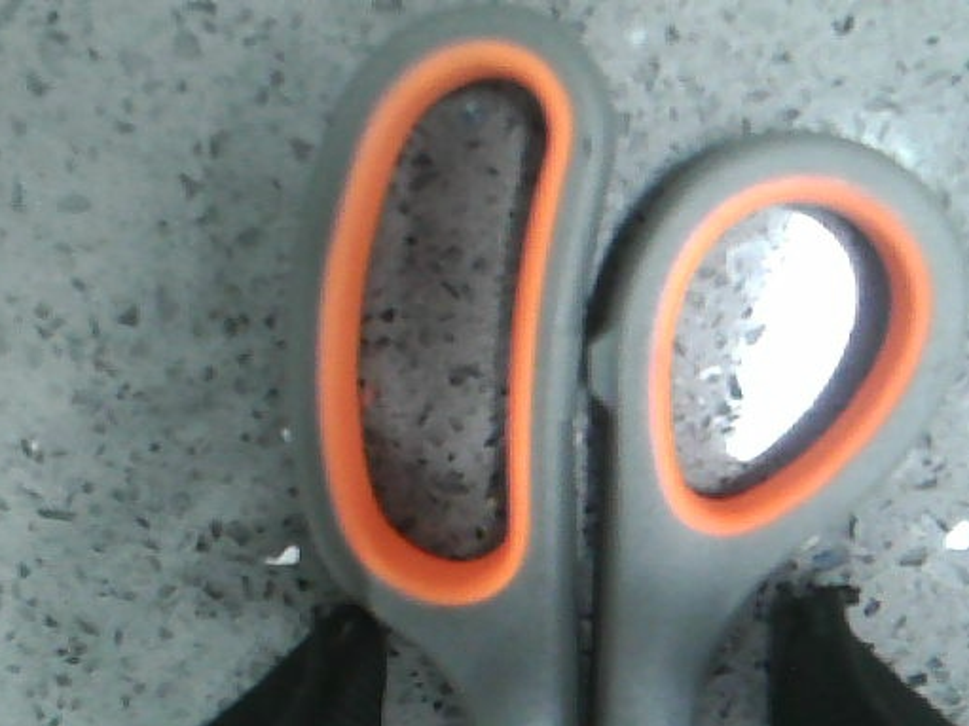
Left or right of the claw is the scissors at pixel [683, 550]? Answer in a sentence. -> Measured against the claw, the scissors lie right.
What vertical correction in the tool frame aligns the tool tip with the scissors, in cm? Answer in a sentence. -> In gripper coordinates, the vertical delta from the gripper's pointing axis to the scissors is 1.6 centimeters up.
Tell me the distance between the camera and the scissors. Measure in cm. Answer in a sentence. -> The depth of the scissors is 11.5 centimeters.
